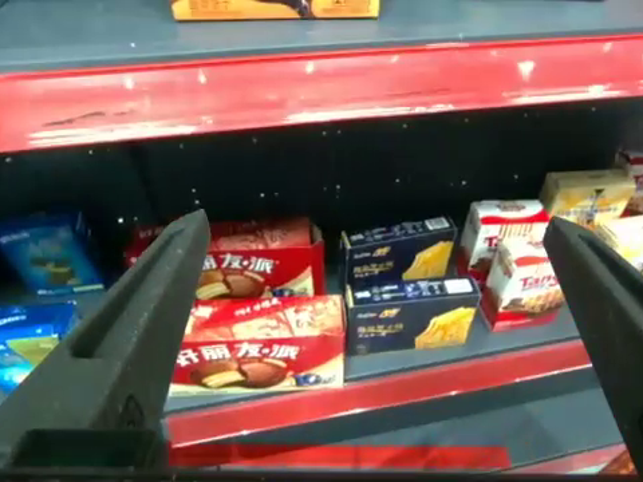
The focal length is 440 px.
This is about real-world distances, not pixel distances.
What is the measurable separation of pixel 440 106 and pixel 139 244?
444 millimetres

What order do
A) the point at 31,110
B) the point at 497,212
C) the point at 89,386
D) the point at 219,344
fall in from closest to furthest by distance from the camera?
the point at 89,386 < the point at 31,110 < the point at 219,344 < the point at 497,212

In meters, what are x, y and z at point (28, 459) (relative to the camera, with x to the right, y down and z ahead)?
(-0.039, 0.029, 0.062)

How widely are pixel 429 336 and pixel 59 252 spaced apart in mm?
502

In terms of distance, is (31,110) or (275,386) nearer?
(31,110)

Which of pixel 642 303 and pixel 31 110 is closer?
pixel 642 303

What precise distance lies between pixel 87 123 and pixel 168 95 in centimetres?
4.5

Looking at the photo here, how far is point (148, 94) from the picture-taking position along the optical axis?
0.24 metres

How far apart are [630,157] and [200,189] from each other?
667 mm

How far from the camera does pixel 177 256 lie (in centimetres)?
10.6

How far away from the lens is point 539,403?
947 mm

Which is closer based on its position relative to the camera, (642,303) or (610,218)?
(642,303)

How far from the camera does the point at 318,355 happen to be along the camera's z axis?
0.50 metres

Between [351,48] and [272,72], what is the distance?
0.05m

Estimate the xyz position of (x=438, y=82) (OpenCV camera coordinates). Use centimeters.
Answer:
(7.3, -9.8, 26.9)

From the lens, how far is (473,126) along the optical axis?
2.116 feet

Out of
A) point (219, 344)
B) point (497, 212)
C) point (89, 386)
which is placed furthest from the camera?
point (497, 212)

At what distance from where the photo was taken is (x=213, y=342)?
0.47 meters

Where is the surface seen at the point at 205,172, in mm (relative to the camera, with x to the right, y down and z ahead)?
(-160, -96, 626)

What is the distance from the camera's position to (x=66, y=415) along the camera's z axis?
68 mm

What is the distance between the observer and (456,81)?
0.27 metres

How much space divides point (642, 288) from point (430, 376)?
1.716ft

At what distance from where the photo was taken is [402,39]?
0.26 m
